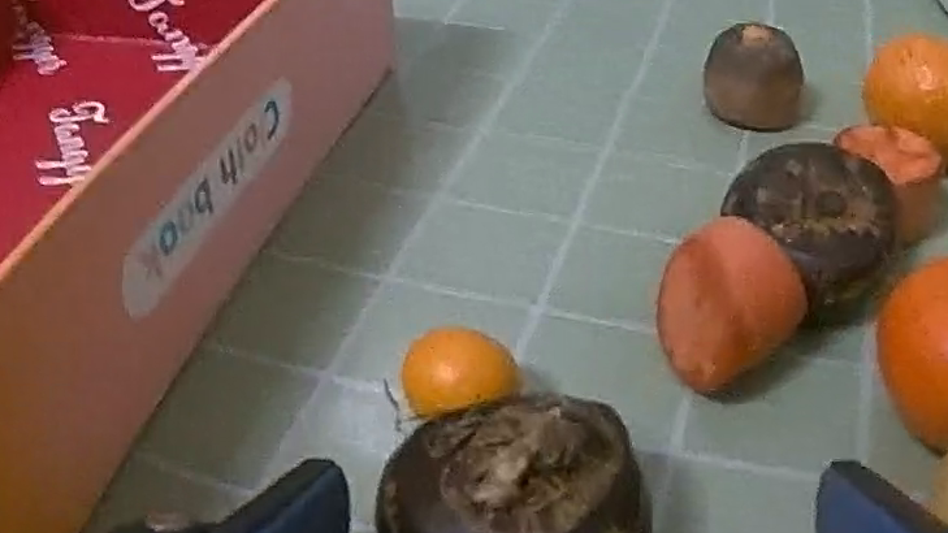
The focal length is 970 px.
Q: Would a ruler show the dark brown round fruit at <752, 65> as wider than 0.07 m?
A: no
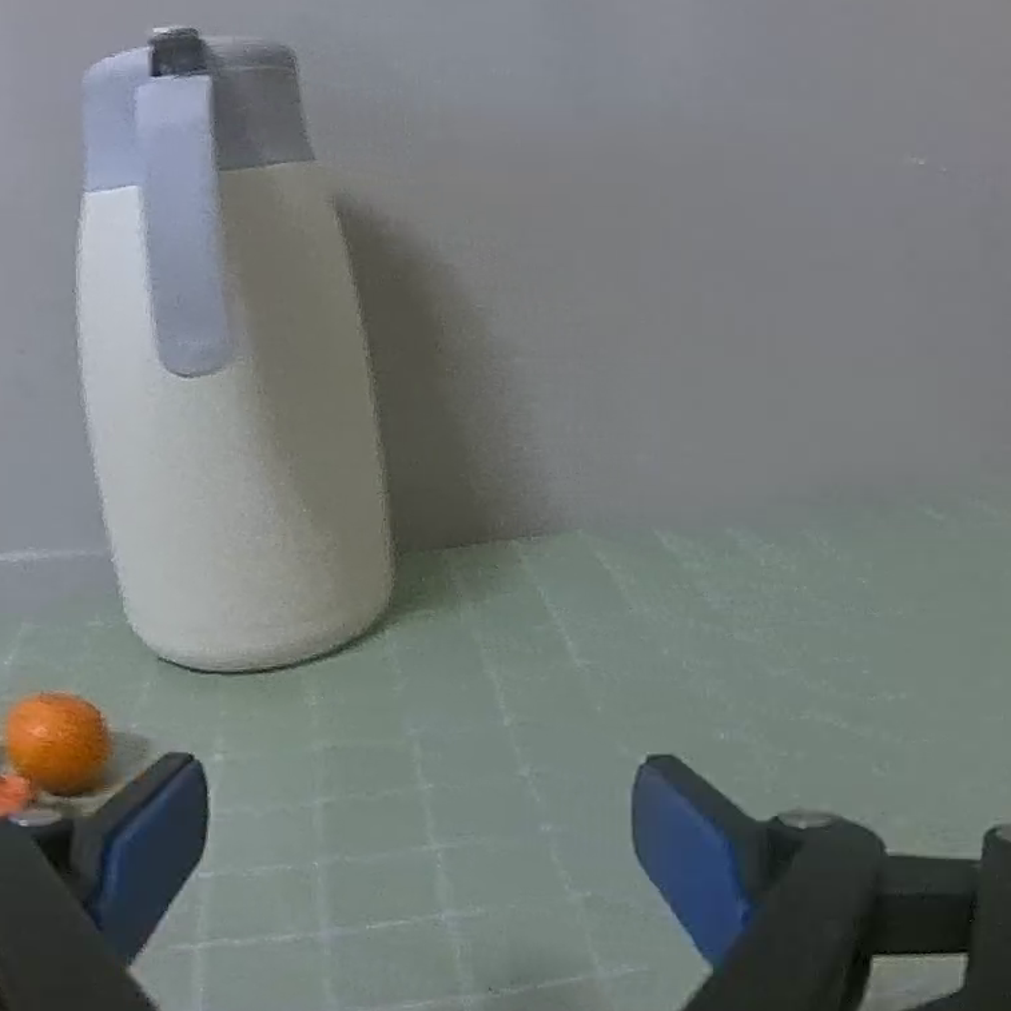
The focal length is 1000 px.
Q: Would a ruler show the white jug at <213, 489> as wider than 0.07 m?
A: yes
